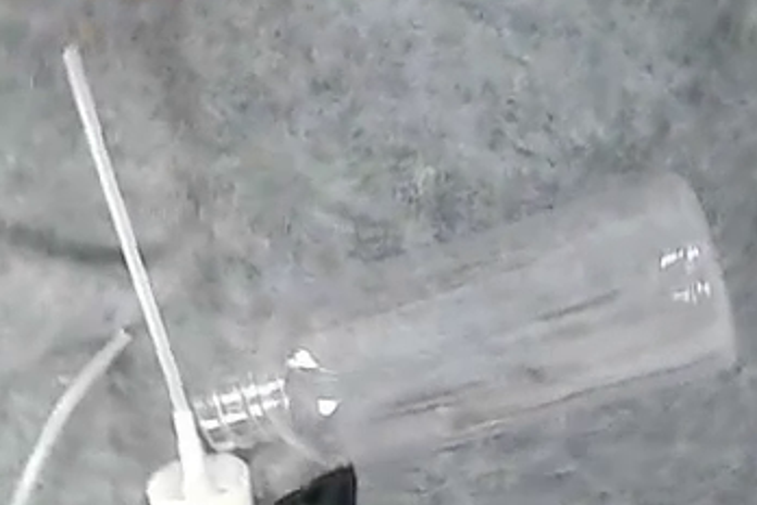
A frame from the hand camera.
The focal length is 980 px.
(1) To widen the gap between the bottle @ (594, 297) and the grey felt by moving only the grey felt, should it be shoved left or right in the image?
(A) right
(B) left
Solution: B
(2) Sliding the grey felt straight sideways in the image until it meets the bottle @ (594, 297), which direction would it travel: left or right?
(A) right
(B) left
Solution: A
